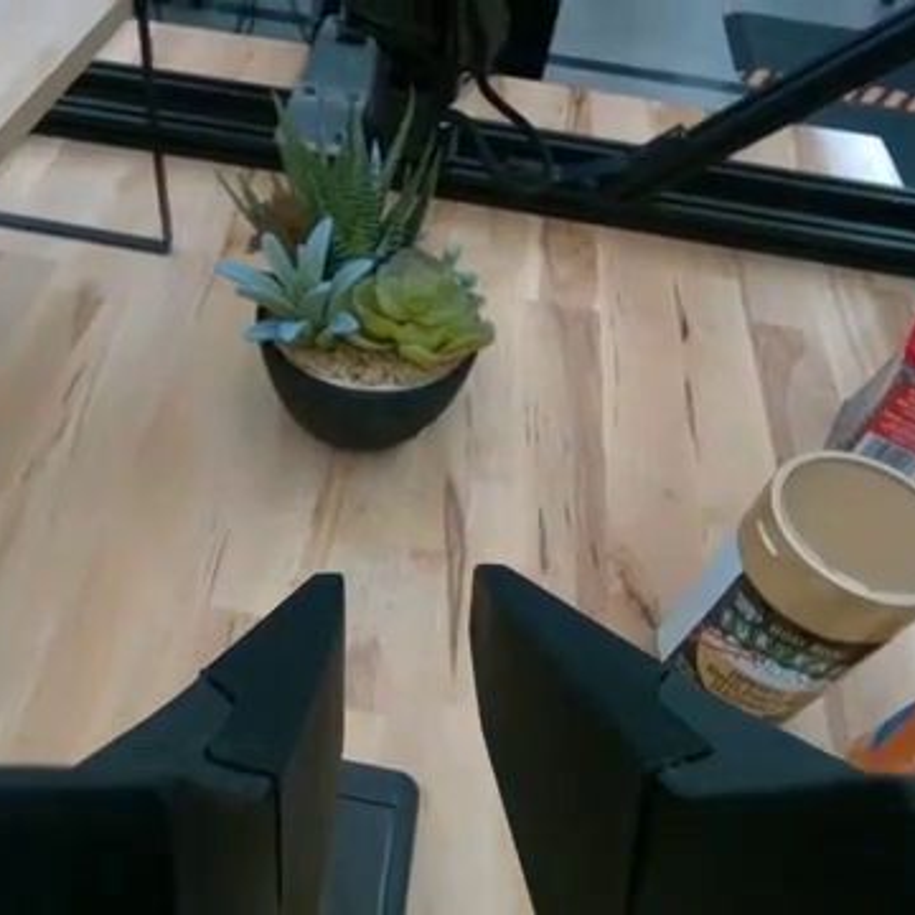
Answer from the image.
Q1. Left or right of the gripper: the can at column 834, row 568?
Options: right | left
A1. right

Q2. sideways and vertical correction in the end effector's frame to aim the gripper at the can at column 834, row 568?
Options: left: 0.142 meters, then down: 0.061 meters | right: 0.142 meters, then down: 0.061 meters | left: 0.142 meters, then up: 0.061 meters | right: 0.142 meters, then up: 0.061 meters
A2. right: 0.142 meters, then down: 0.061 meters

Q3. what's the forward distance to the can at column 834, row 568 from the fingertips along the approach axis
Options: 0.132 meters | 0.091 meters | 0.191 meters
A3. 0.132 meters

